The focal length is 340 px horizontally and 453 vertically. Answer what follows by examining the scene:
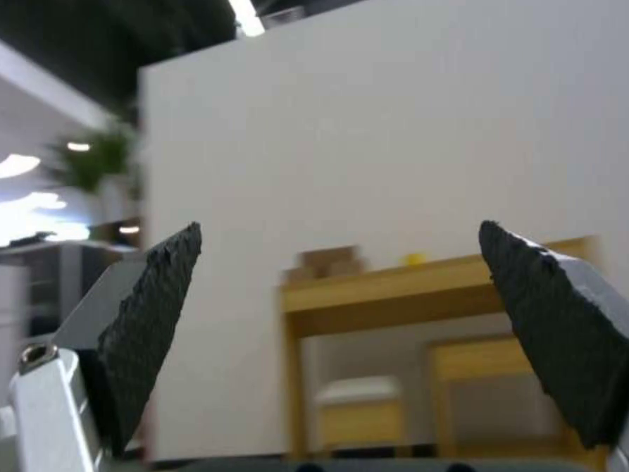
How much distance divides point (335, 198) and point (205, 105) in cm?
104.8

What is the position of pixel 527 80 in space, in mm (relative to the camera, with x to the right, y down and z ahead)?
(1200, -656, 1934)

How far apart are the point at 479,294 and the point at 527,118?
0.833 m

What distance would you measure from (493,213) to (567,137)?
1.651 ft

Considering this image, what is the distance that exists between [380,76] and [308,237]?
863 mm

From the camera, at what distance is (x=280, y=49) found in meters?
2.282

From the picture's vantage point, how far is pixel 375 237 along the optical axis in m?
2.065

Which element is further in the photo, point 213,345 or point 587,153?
point 213,345

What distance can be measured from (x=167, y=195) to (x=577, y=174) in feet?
8.221

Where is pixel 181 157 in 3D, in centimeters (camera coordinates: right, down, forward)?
(-92.4, -40.9, 239.6)

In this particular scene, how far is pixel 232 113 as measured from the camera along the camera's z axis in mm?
2325

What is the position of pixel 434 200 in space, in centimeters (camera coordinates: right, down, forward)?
(69.9, -15.5, 200.3)

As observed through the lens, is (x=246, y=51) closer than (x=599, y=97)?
No

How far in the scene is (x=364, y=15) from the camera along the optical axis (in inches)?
85.39

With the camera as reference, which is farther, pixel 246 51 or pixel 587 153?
pixel 246 51

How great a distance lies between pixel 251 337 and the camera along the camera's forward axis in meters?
2.185

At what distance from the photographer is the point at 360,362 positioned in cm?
199.4

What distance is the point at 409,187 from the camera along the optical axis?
80.22 inches

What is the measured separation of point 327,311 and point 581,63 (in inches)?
67.57

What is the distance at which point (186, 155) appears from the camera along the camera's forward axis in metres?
2.387

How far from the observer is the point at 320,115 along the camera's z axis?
7.150ft
